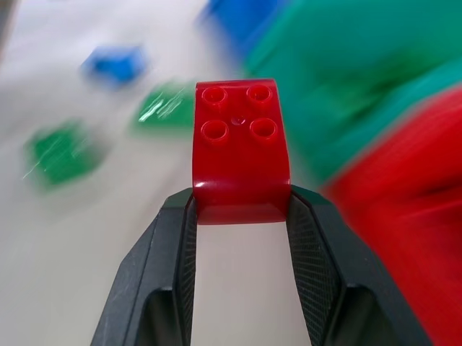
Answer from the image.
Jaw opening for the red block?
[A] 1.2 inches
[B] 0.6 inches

[A] 1.2 inches

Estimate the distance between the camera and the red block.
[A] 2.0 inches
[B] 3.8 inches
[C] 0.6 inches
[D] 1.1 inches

[B] 3.8 inches

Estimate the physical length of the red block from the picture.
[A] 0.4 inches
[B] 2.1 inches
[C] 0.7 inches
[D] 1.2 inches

[B] 2.1 inches

